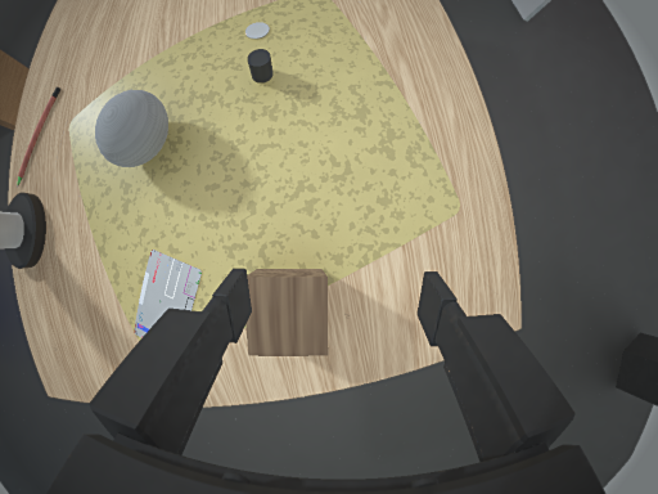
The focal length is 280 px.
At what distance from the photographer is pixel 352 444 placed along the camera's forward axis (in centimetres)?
91.9

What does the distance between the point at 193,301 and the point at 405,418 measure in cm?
106.2

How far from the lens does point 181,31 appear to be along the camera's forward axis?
0.205 metres

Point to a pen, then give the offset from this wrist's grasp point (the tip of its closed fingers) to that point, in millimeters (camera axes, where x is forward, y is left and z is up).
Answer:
[37, 134], offset (57, 367, 162)

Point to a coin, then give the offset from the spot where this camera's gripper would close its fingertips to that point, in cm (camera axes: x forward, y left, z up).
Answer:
(257,31), offset (8.6, 7.5, 23.8)

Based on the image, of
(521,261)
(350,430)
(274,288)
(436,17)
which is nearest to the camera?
(274,288)

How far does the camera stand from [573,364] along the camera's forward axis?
3.438 feet

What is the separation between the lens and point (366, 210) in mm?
228

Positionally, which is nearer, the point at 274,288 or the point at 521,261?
the point at 274,288

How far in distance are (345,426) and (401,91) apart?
1088 millimetres

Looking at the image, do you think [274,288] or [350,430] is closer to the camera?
[274,288]

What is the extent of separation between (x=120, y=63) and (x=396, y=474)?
156.4 cm

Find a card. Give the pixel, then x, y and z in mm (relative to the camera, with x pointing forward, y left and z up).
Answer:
(165, 290), at (211, 144, -38)

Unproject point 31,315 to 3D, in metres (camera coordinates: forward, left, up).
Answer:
(0.191, 0.373, -0.086)

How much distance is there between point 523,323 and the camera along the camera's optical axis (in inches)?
38.83

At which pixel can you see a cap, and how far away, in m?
[260,66], 0.189 m

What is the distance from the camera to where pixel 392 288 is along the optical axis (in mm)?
232

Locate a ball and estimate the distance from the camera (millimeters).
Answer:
(131,128), 151 millimeters

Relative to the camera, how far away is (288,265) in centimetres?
22.2

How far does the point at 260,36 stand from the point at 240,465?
1.354 m

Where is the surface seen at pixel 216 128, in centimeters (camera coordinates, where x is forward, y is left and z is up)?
(21.3, 9.9, 10.5)

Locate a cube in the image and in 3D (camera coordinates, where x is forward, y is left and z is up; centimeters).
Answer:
(288, 313), at (17.0, 2.6, -4.2)

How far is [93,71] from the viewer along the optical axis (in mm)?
193
